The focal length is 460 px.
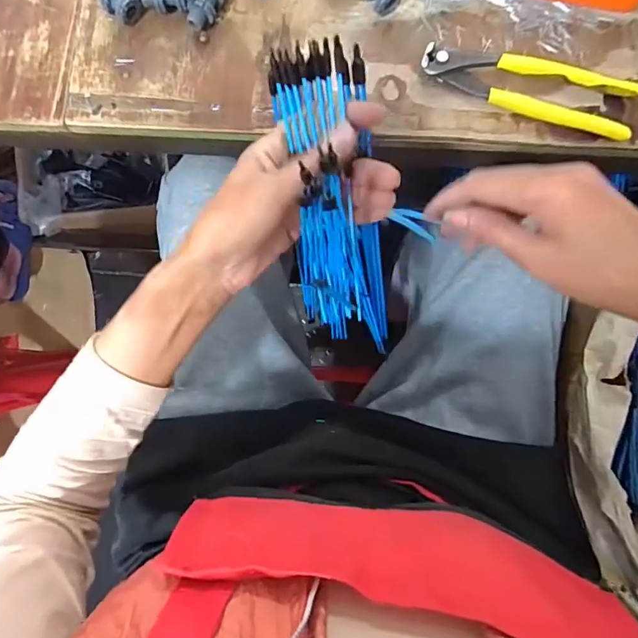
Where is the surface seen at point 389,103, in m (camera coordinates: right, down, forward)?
(0.056, -0.179, 0.374)

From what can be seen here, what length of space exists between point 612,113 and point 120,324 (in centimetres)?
40.7

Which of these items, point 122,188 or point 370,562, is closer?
point 370,562

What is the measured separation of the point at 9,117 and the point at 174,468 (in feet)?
1.134

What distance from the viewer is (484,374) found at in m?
0.459

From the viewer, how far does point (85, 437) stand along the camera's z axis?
307mm

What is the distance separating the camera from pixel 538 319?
0.448 m

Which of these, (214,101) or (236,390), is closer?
(214,101)

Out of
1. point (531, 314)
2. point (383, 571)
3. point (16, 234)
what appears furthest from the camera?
point (16, 234)

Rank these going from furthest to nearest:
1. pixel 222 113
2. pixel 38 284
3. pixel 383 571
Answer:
pixel 38 284 → pixel 222 113 → pixel 383 571

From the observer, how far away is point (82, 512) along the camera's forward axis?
0.340 m

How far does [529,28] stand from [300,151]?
24.2 centimetres

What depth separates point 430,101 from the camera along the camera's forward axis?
14.81 inches

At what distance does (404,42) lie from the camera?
378 millimetres

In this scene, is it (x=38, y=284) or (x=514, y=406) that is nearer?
(x=514, y=406)

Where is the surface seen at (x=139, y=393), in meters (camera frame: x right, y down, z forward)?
(-0.128, 0.051, 0.318)

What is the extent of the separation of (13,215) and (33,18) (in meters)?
0.631

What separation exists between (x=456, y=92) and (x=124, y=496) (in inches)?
18.54

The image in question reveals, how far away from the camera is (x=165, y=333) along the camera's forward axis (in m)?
0.298

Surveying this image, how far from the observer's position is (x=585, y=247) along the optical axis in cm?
25.7

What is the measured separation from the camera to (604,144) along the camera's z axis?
0.374m

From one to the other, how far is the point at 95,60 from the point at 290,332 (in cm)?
31.5

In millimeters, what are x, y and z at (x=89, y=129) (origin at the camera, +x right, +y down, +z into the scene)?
(-202, -167, 375)
